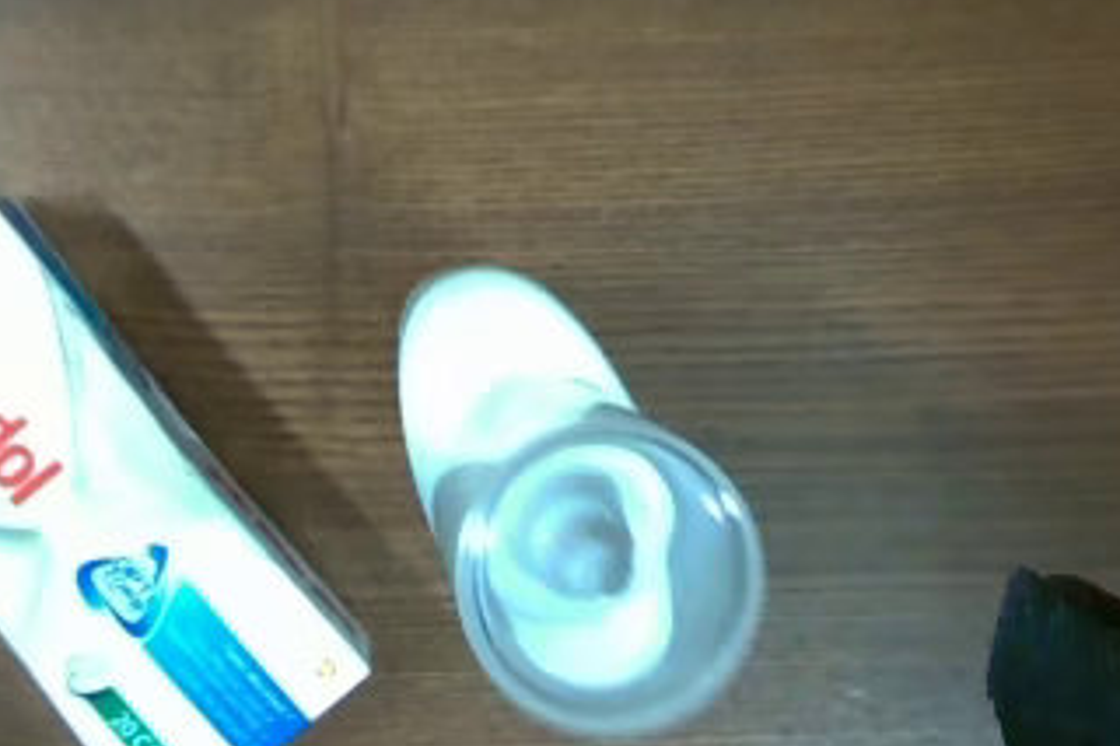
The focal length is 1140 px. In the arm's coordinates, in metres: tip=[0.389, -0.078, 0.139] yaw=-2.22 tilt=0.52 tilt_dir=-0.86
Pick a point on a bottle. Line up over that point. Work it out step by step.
Bottle: at (575, 544)
Where the gripper would land: (462, 588)
Gap right in the picture ~ 0.011 m
Gap up in the picture ~ 0.004 m
Picture right, in the arm's axes = (cos(yaw), sin(yaw)) = (cos(-2.22), sin(-2.22)) = (-0.605, -0.797)
Picture up, in the arm's axes = (-sin(yaw), cos(yaw)) = (0.797, -0.605)
Move = gap right * picture right + gap up * picture up = 0.011 * (-0.605, -0.797) + 0.004 * (0.797, -0.605) = (-0.003, -0.011) m
New position = tip + move = (0.389, -0.078) + (-0.003, -0.011) = (0.386, -0.089) m
Distance to move = sqrt((-0.003)**2 + (-0.011)**2) = 0.011 m
Lined up before moving (within 0.02 m)? 0.011 < 0.02, so yes
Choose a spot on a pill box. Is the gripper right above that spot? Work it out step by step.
Pill box: at (54, 509)
Where the gripper would land: (462, 588)
Gap right in the picture ~ -0.065 m
Gap up in the picture ~ -0.013 m (as if seen from straight overhead; perspective puts the point's pixel above the landing spot)
Picture right, in the arm's axes = (cos(yaw), sin(yaw)) = (cos(-2.22), sin(-2.22)) = (-0.605, -0.797)
Picture up, in the arm's axes = (-sin(yaw), cos(yaw)) = (0.797, -0.605)
Move = gap right * picture right + gap up * picture up = -0.065 * (-0.605, -0.797) + (-0.013) * (0.797, -0.605) = (0.029, 0.060) m
New position = tip + move = (0.389, -0.078) + (0.029, 0.060) = (0.418, -0.018) m
Distance to move = sqrt(0.029**2 + 0.060**2) = 0.067 m
Lined up (within 0.02 m)? 0.067 >= 0.02, so no
